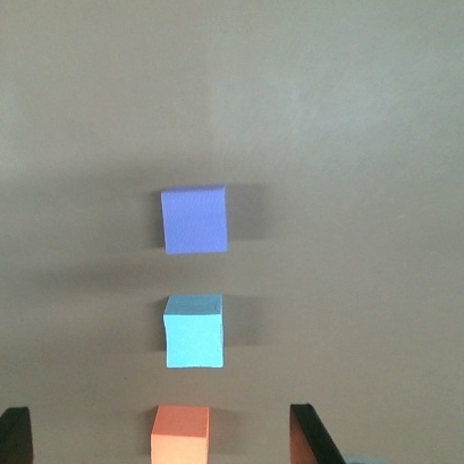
the orange block near (180, 431) vert. offset from the tool axis, wrist cam: 177 millimetres down
gripper lateral delta to the sky-blue block near (193, 315): 17 millimetres to the right
TCP delta to the blue block near (195, 210): 18 millimetres to the right, 70 millimetres up, 256 millimetres forward
the orange block near (180, 431) side-to-side offset relative to the gripper: 4 millimetres to the right
the sky-blue block near (193, 315) depth (from camera): 439 millimetres
